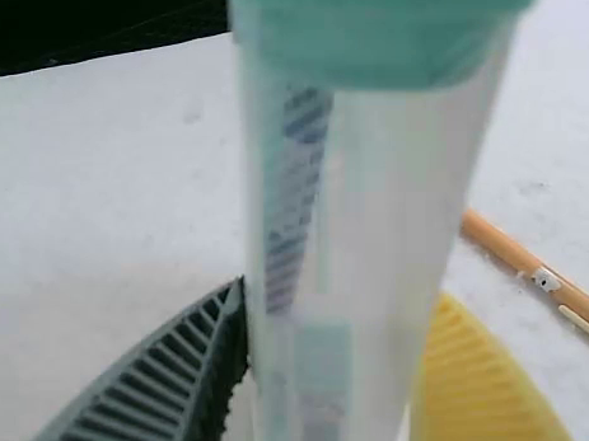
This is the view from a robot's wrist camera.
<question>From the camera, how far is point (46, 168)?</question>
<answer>37.3 centimetres</answer>
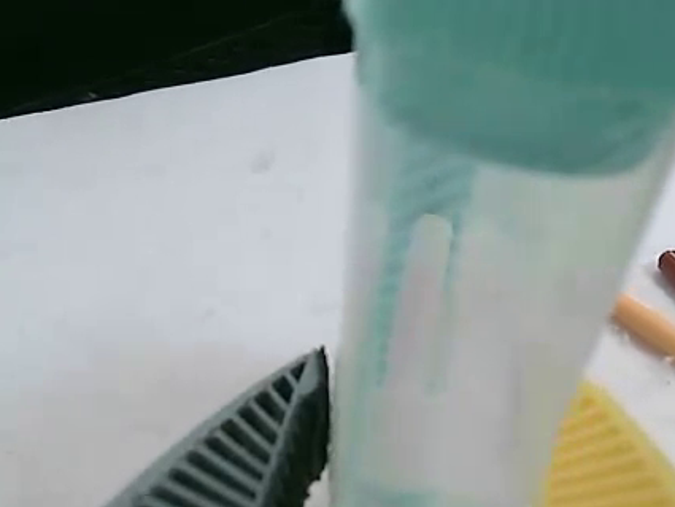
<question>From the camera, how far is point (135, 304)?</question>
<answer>34.4 centimetres</answer>
